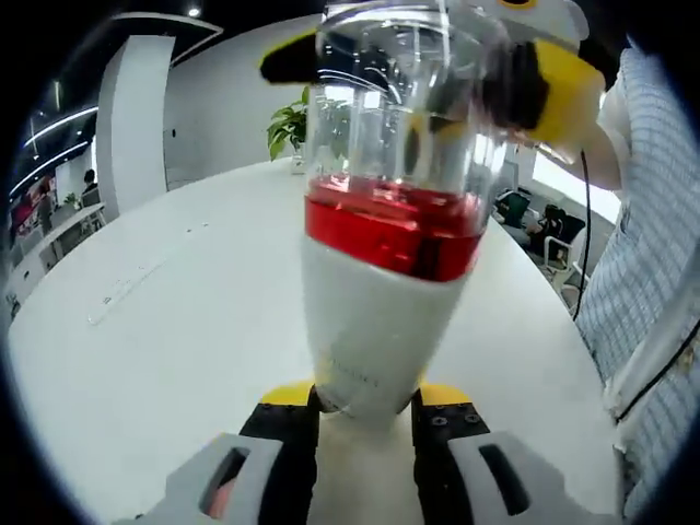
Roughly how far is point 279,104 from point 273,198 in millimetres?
1900

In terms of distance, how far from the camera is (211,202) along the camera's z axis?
47.4 centimetres

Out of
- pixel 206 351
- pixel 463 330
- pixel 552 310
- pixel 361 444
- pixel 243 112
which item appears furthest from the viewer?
pixel 243 112

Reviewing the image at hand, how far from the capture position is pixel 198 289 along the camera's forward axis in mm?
204

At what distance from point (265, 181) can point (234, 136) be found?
1859 millimetres

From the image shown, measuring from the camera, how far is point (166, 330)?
15.1 cm

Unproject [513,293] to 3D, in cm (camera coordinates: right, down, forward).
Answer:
(19.1, 2.2, 24.2)

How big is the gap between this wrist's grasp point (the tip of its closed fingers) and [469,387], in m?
0.09

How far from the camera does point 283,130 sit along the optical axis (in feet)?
2.40

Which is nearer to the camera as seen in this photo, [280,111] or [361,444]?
[361,444]

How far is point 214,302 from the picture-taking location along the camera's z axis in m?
0.19

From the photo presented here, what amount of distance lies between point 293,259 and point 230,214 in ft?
0.80

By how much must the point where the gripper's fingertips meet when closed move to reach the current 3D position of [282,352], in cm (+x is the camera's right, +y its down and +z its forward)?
(-5.4, 0.6, 3.2)

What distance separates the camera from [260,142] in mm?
1836

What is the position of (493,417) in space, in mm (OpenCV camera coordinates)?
(91, 97, 117)

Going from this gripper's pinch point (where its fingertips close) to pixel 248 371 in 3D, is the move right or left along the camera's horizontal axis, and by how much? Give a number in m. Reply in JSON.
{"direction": "left", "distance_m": 0.076}

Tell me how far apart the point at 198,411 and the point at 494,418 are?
0.20m

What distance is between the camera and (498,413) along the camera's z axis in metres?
0.12

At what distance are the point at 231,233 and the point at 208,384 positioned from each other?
265 mm

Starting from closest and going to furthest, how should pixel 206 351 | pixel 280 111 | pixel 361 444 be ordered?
pixel 361 444 < pixel 206 351 < pixel 280 111

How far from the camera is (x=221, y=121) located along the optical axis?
171.3 centimetres

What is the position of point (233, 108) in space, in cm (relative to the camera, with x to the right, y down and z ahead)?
(-130.7, -172.6, 163.9)

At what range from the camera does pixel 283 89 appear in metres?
1.53

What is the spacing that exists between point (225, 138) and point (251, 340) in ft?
8.56

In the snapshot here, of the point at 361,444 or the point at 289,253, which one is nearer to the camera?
the point at 361,444

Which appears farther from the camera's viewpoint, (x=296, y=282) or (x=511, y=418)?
(x=296, y=282)

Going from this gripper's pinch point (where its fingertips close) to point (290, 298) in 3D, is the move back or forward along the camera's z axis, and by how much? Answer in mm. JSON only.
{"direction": "forward", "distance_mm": 85}
